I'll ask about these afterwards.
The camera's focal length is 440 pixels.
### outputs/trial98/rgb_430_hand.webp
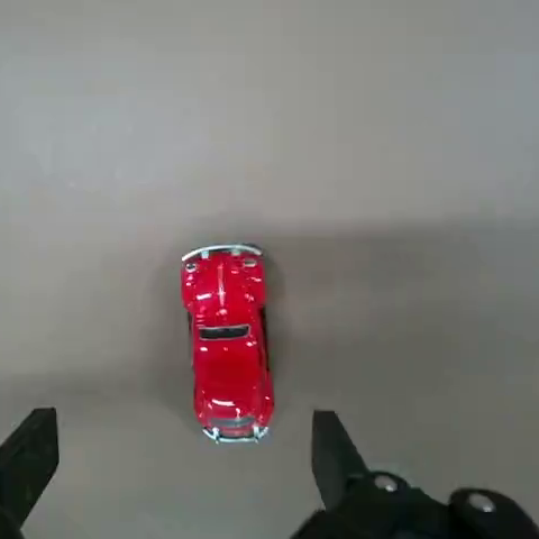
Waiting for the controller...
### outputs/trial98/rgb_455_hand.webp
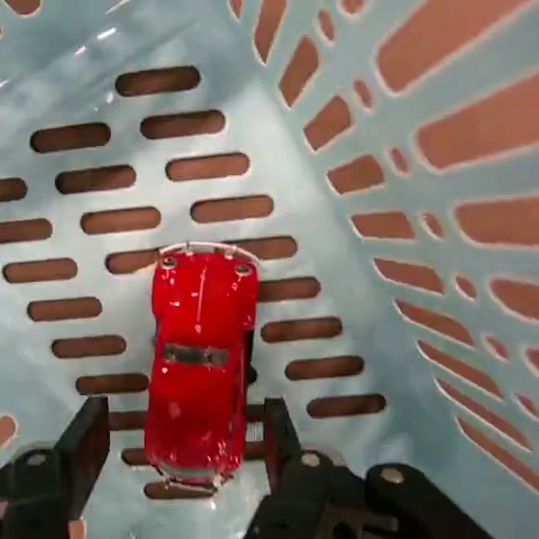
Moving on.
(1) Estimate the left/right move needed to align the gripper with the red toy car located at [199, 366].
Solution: 4 millimetres to the right, approximately.
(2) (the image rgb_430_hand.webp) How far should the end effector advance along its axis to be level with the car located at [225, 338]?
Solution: 76 millimetres along the approach axis.
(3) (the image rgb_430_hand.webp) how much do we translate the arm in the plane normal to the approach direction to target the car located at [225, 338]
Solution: 14 millimetres to the right and 8 millimetres up, roughly.
